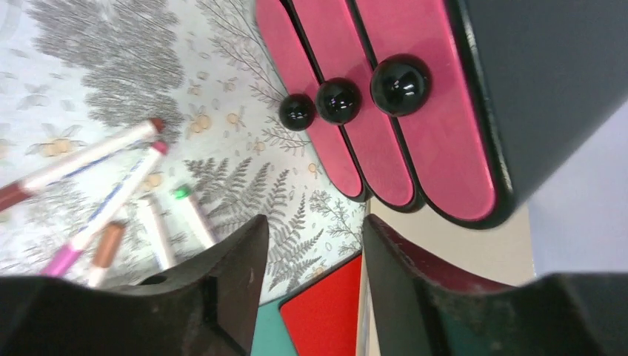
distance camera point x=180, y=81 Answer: 24.9 centimetres
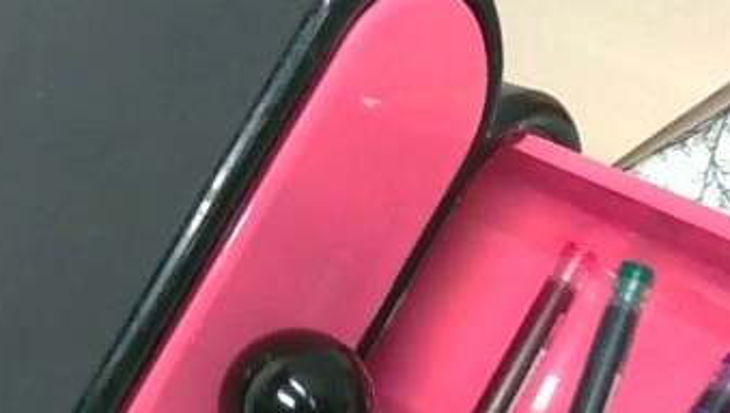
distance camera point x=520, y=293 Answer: 25.4 centimetres
